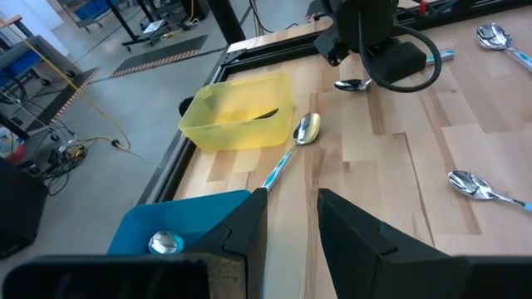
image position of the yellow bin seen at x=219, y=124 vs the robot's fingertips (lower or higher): higher
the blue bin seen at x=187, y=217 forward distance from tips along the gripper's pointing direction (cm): 21
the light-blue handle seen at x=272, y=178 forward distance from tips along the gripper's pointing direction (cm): 25
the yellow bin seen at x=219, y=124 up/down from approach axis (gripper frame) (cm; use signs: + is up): -5
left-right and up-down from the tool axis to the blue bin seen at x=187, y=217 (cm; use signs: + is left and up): (12, -15)
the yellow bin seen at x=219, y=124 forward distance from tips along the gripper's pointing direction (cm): 32
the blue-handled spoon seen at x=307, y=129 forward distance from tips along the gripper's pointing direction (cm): 31
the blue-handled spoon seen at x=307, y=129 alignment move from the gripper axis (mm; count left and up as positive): (-50, -55)
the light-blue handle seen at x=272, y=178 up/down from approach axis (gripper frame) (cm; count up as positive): -11
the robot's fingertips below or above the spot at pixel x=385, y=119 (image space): below
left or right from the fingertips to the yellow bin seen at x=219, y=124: left
